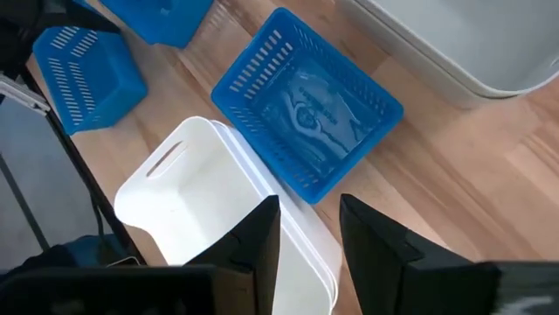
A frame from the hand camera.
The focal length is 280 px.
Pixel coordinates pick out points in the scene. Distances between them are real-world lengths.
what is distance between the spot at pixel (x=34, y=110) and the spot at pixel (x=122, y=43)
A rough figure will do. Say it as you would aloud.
twenty-one centimetres
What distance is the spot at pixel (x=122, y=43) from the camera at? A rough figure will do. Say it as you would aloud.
forty-one centimetres
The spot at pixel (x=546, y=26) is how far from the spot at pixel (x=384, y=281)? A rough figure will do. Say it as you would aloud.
twenty-nine centimetres
